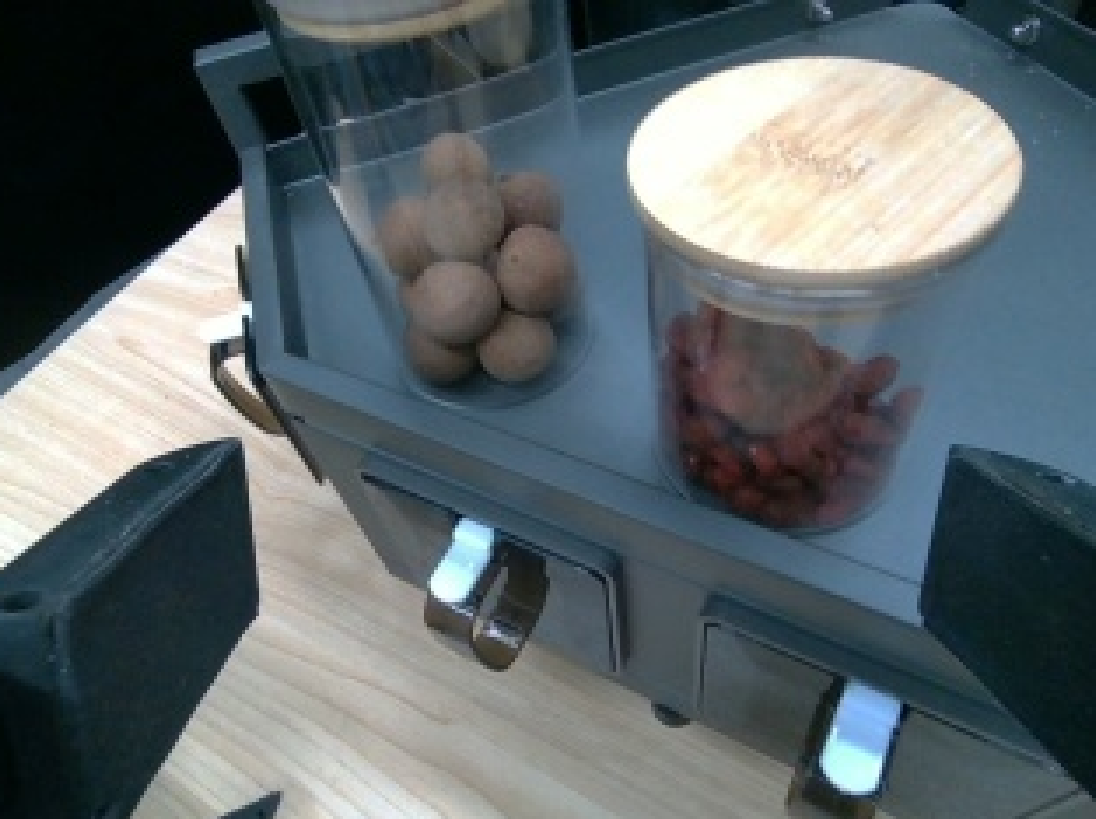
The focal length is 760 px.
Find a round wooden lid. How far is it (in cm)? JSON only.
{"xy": [824, 166], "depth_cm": 13.5}
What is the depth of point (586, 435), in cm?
21.2
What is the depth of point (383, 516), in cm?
24.9
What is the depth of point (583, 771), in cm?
27.3
